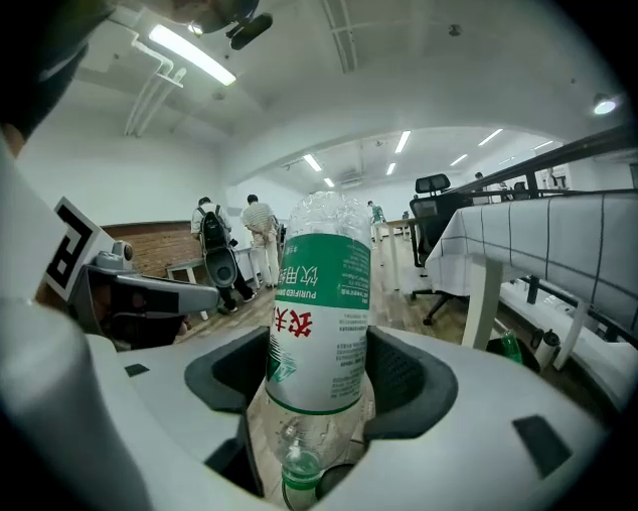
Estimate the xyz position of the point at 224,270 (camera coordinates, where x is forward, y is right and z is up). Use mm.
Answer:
(1725, -1178, -194)

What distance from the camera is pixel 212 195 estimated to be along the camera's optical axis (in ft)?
8.367

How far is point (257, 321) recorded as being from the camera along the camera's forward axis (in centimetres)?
151.8

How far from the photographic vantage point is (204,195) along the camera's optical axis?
2.385 meters

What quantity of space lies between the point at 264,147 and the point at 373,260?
10.261 feet

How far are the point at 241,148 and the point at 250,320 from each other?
3192mm

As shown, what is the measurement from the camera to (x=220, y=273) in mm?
1685

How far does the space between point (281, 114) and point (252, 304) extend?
3.278 metres

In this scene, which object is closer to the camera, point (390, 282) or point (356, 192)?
point (390, 282)

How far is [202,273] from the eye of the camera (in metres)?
2.235

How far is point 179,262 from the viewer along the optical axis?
1923 mm

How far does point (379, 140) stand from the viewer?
3504mm

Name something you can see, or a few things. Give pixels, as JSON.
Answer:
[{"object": "clear plastic bottle", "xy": [323, 308]}]

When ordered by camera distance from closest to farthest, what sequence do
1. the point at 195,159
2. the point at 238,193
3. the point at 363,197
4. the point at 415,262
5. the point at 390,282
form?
the point at 415,262 < the point at 390,282 < the point at 195,159 < the point at 238,193 < the point at 363,197

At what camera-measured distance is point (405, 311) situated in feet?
3.780

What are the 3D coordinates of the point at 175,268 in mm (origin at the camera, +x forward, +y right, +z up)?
(1530, -1857, -179)

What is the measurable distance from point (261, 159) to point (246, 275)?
92.43 inches

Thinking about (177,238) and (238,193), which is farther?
(238,193)
